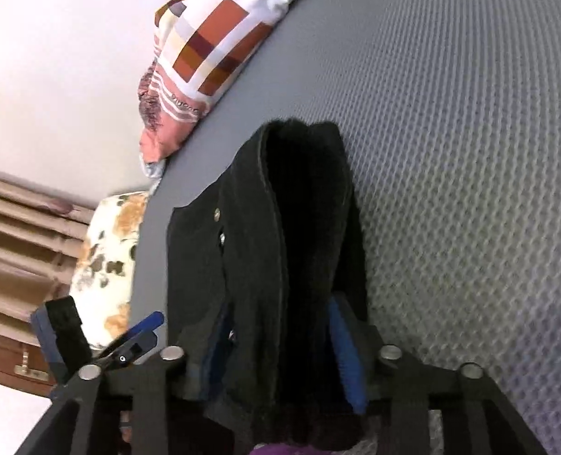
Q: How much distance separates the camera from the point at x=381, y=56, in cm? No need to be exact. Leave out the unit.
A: 17
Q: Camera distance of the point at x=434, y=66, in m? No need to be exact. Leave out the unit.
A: 0.13
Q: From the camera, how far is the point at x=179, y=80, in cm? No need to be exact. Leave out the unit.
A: 44
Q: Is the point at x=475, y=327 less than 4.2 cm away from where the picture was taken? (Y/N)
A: N
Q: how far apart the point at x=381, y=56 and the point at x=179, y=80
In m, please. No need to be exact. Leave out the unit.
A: 0.40
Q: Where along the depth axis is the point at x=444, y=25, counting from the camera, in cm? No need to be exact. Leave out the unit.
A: 13
